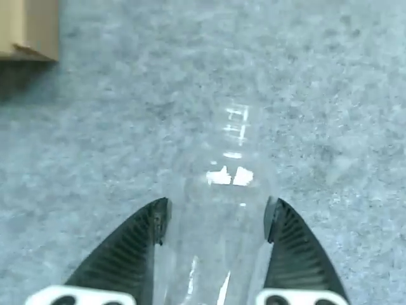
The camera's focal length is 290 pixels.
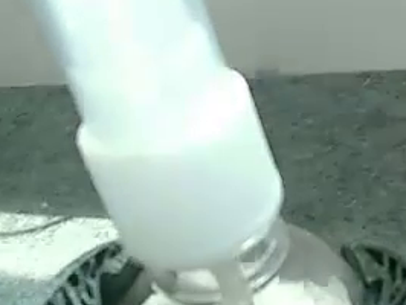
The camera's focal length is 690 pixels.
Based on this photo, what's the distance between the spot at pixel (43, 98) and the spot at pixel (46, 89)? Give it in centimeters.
1 cm
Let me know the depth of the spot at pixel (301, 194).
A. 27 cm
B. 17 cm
A
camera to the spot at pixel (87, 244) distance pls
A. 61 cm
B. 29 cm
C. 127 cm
B
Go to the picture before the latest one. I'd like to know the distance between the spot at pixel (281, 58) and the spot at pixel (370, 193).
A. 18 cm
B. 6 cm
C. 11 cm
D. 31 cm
C
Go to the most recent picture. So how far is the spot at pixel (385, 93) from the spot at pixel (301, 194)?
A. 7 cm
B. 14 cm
A
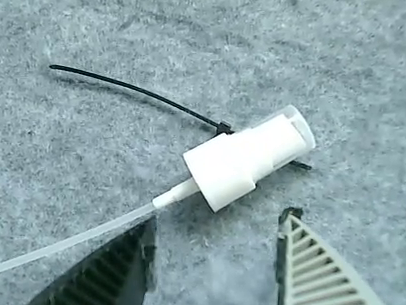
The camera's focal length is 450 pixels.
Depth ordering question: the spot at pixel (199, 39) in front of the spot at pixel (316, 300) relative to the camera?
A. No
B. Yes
A
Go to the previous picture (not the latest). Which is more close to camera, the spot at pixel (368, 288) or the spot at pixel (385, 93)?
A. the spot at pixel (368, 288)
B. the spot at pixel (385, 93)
A
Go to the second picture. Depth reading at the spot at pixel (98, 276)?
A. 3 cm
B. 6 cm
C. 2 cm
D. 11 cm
D
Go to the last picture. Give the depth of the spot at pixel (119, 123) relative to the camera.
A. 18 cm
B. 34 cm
A
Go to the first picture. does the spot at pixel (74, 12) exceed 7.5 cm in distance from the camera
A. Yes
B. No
A
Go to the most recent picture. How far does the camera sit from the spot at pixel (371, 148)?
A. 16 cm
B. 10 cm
A
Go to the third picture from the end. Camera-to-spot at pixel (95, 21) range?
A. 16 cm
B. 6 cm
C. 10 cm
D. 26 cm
A
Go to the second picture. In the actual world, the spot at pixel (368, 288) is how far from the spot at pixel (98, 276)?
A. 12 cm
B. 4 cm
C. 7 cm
B
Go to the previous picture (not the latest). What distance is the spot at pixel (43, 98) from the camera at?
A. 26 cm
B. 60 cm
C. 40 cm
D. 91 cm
C
